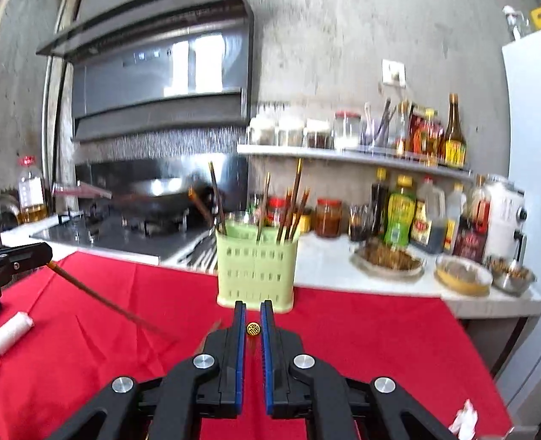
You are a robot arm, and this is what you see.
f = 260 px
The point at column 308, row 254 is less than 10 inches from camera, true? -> No.
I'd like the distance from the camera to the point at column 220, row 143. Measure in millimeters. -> 946 millimeters.
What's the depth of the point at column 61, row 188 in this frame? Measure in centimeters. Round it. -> 56 centimeters.
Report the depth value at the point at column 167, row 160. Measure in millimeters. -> 995 millimeters.
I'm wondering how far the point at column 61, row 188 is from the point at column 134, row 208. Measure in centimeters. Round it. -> 24 centimeters.
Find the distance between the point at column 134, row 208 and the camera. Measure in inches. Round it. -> 27 inches.
